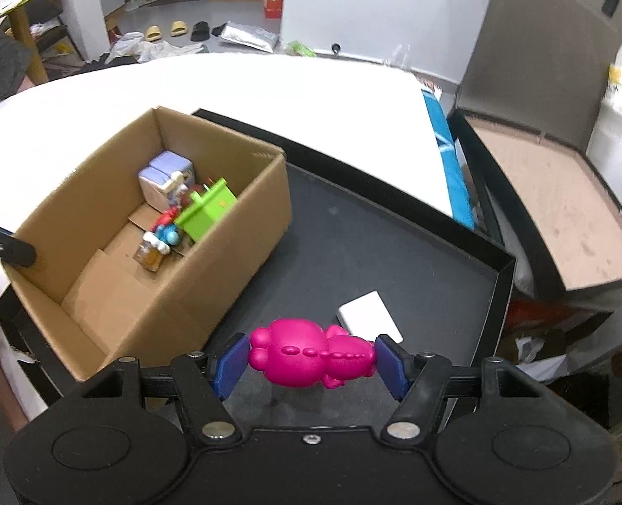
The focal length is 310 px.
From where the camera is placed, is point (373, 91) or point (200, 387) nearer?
point (200, 387)

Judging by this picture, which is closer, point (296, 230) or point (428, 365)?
point (428, 365)

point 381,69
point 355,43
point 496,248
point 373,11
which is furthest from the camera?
point 355,43

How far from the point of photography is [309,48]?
133.6cm

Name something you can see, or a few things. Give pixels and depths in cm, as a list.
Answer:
- white block [370, 316]: 25.3 cm
- pink toy [309, 352]: 13.4 cm
- black tray [450, 255]: 31.3 cm

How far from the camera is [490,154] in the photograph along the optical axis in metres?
0.40

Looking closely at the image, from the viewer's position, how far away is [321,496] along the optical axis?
0.04m

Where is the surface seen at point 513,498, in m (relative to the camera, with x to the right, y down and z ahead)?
(0.033, 0.039, 0.030)

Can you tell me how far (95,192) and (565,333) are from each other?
3.081 feet

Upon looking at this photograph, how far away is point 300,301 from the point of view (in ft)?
0.91

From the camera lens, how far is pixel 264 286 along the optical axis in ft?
0.93

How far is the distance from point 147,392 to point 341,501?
0.241 feet

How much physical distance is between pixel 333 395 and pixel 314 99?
16.05 inches

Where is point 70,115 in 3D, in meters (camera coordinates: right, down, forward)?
(-0.443, -0.258, 0.414)

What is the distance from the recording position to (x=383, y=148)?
39.3 cm

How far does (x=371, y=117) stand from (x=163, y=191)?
0.31 meters

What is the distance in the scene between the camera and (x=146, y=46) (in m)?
1.27

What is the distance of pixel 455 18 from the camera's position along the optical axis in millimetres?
1052
